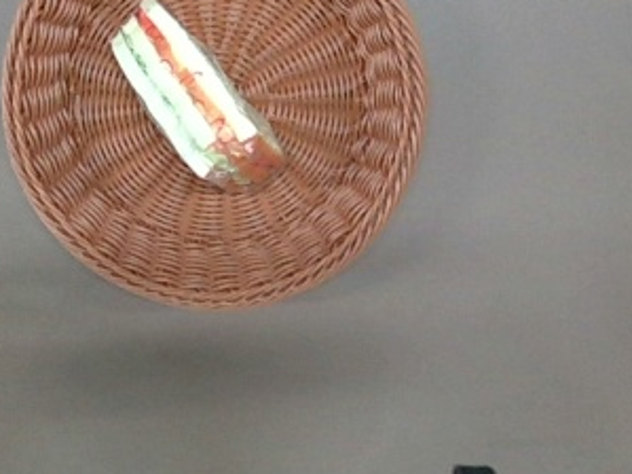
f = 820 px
(1) Determine whether the spot at (284, 26) is positioned at a distance of less than 130 centimeters from the camera. Yes or no?
Solution: Yes
(2) What depth would a depth sensor at the camera report for the spot at (254, 81)?
Solution: The camera sees the spot at (254, 81) at a depth of 59.7 centimeters.
(3) Please report the distance between the lens and the spot at (151, 365).
Solution: From the look of it, the spot at (151, 365) is 65.6 centimeters from the camera.
(4) Compute the depth of the spot at (389, 58) in camera coordinates.
Solution: The spot at (389, 58) is at a depth of 57.3 centimeters.
(5) Estimate, in the real 3D scene, the distance from the spot at (328, 102) to the spot at (478, 92).
Solution: Measured in 3D, the distance from the spot at (328, 102) to the spot at (478, 92) is 11.6 centimeters.
